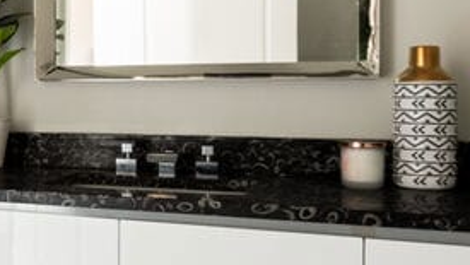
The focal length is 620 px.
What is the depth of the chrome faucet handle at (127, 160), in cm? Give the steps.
Opposite edges: (126, 141), (126, 178)
Real size ~ 10.0 cm
Apparent size = 178 - 141 = 37 px
Distance = focal length * real size / apparent size = 620 * 10.0 / 37 = 167.6 cm
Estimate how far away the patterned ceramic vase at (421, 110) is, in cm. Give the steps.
Opposite edges: (425, 45), (424, 191)
Real size ~ 32.6 cm
Apparent size = sqrt((425 - 424)**2 + (191 - 45)**2) = 146 px
Distance = focal length * real size / apparent size = 620 * 32.6 / 146 = 138.4 cm
